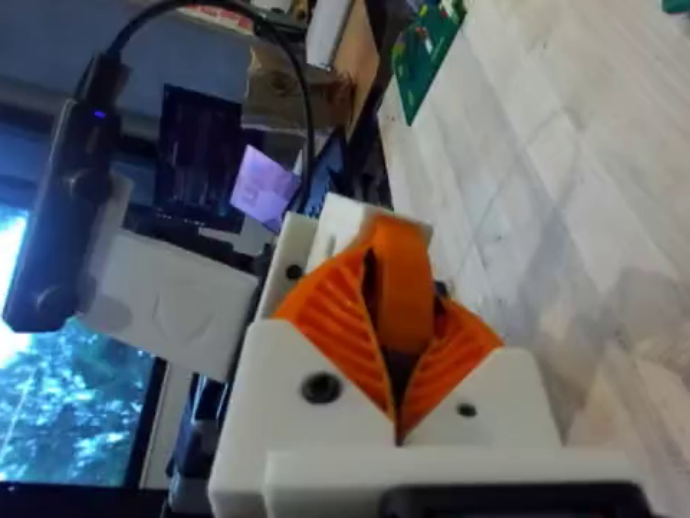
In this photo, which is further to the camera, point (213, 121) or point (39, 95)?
point (39, 95)

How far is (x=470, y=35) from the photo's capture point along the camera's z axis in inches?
22.04

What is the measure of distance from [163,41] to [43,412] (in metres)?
1.984

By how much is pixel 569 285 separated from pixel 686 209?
9.0cm

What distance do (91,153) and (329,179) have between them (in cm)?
59.2

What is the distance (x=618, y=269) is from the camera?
11.38 inches

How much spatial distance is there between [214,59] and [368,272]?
3.131 m

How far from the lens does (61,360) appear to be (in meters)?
2.650

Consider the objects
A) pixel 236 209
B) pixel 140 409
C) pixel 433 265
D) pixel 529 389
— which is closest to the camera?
pixel 529 389

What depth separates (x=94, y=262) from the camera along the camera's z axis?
0.954ft

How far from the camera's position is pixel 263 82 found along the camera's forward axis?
140.3cm

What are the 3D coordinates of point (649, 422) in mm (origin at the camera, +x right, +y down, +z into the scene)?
(151, 81, 251)

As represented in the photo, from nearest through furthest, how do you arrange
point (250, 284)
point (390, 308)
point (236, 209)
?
point (390, 308) → point (250, 284) → point (236, 209)

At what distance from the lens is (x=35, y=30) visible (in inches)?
104.65

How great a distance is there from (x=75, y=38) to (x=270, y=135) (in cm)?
143.9

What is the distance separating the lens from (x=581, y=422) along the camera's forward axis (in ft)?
0.968

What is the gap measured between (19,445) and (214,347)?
2733mm

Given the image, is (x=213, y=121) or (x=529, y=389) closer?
(x=529, y=389)

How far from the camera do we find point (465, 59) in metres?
0.563

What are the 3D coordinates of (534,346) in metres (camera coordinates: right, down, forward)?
(0.129, 0.059, 0.350)

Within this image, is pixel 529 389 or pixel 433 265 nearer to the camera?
pixel 529 389

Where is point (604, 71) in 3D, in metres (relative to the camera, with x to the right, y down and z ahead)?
(0.173, -0.125, 0.336)

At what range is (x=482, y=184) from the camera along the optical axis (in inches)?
18.35
